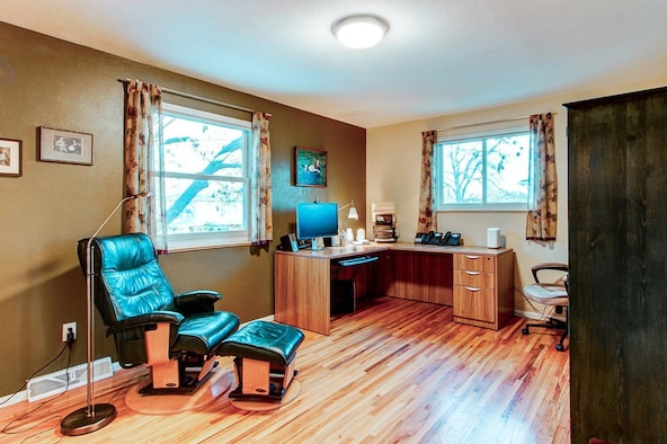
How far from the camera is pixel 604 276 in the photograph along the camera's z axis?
1786mm

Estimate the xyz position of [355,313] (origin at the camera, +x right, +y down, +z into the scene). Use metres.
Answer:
(0.26, 1.11, 4.30)

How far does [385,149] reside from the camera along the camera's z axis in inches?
207

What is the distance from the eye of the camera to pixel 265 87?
357 cm

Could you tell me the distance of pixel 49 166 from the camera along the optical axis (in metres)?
2.46

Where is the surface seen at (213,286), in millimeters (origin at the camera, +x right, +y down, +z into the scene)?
(-1150, 622, 3419)

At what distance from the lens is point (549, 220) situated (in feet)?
12.8

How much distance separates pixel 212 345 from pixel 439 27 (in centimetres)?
256

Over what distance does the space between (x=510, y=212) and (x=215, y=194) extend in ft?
10.9

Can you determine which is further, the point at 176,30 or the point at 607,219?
the point at 176,30

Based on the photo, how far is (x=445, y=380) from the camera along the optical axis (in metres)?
2.60

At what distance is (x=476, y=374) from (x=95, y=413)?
2.56 m

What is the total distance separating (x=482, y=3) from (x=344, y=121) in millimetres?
2979

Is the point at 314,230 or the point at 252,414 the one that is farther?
the point at 314,230

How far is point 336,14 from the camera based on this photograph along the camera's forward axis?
2222 millimetres

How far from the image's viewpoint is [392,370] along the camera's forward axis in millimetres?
2766

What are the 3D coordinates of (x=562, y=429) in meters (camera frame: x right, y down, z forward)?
(1.27, 1.16, 1.98)

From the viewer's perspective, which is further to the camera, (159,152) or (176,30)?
(159,152)

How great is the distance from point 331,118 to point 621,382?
4.03 metres

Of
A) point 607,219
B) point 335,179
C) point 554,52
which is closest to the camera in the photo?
point 607,219

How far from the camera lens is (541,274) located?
3998 millimetres

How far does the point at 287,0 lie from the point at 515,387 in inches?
114

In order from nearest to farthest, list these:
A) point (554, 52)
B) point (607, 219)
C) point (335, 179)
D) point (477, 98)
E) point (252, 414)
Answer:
point (607, 219) → point (252, 414) → point (554, 52) → point (477, 98) → point (335, 179)
